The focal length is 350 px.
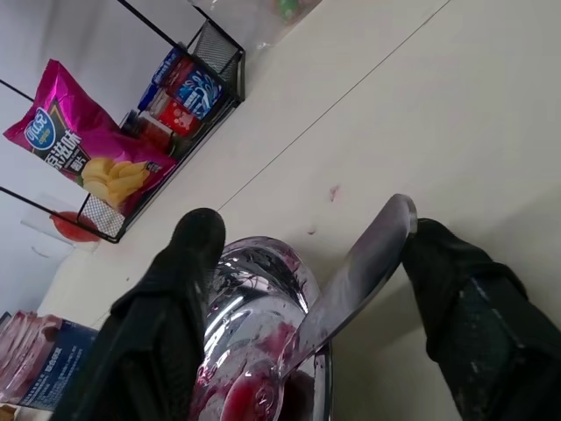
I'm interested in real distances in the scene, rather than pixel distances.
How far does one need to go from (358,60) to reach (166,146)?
370mm

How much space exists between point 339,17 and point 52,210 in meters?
0.576

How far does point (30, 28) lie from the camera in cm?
54.1

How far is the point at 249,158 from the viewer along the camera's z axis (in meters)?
0.291

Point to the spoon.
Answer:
(345, 285)

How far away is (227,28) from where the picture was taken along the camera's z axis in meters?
0.481

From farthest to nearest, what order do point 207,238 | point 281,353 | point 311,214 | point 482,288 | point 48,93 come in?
point 48,93
point 311,214
point 281,353
point 207,238
point 482,288

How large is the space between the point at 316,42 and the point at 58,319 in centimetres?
31.3

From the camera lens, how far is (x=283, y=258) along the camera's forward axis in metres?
0.135

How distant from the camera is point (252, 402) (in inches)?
5.10

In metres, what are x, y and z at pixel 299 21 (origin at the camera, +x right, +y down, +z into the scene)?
(0.026, -0.218, 0.393)

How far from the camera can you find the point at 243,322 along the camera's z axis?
16.3cm

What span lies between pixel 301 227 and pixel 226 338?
2.61 inches

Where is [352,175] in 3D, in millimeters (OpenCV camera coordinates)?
(37, -18, 169)

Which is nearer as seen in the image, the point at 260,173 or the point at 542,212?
the point at 542,212

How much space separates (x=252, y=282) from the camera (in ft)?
0.528

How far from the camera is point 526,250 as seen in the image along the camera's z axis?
9.3 centimetres

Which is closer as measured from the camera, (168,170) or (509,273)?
(509,273)
